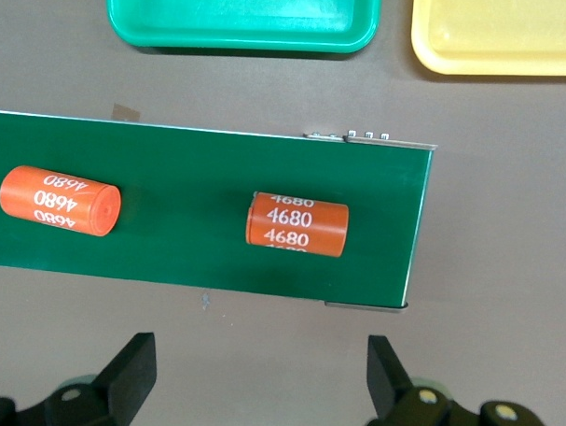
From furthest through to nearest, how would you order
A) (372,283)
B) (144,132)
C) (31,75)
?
(31,75) > (372,283) > (144,132)

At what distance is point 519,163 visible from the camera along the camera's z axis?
37.1 cm

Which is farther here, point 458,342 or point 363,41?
point 458,342

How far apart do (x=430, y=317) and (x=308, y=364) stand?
159 mm

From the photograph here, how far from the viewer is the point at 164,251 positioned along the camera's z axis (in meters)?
0.34

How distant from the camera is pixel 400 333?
0.43 meters

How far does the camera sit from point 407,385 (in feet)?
0.37

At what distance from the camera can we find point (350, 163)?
313 millimetres

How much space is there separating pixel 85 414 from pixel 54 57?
0.40m

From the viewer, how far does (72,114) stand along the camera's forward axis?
1.281 ft

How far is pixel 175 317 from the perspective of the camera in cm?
44.2

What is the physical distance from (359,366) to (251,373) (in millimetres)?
136

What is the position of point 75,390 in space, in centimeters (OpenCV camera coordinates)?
(-6.3, 5.3, 10.9)

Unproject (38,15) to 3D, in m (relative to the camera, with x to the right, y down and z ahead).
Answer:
(-0.249, -0.201, 0.368)

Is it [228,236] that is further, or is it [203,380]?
[203,380]

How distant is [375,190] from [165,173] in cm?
18.8

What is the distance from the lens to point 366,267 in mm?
336

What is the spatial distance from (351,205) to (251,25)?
20.3cm

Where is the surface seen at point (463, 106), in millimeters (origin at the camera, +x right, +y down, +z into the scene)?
(184, -108, 361)

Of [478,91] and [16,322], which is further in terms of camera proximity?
[16,322]

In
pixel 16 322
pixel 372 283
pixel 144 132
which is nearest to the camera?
pixel 144 132

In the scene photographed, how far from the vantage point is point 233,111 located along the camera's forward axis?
1.240ft

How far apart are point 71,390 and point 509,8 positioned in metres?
0.43
